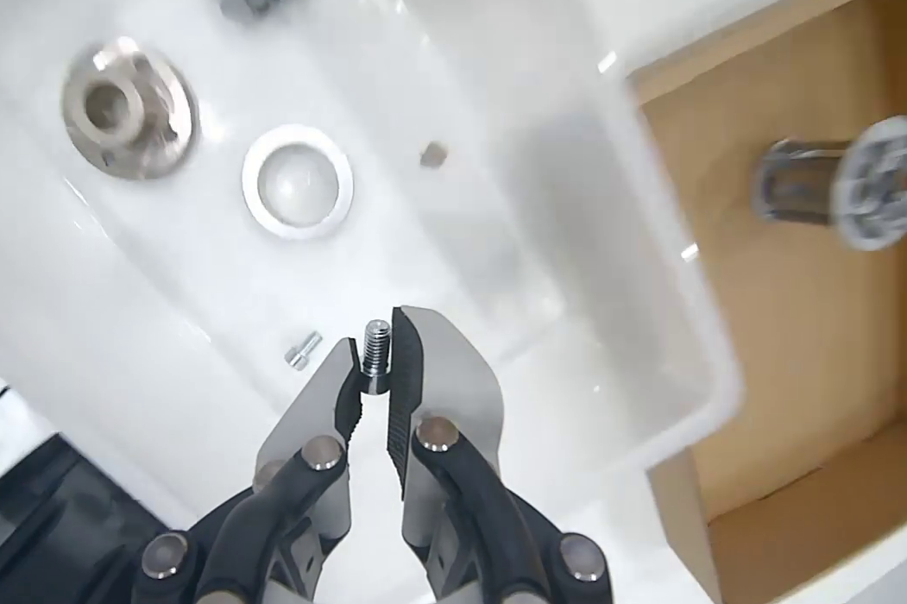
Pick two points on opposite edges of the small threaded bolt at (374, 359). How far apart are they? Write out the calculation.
Actual size ≈ 2.0 cm
Edges: (372, 393), (378, 319)
Size in pixels = √((378 - 372)² + (393 - 319)²) = 74 px
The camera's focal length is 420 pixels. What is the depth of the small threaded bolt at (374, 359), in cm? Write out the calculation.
Distance = focal length × actual size / size in pixels = 420 × 2.0 / 74 = 11.4 cm
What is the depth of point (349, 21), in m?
0.184
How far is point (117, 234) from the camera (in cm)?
20.9
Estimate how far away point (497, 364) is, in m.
0.251
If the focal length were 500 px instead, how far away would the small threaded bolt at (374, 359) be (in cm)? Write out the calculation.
Distance = focal length × actual size / size in pixels = 500 × 2.0 / 74 = 13.5 cm
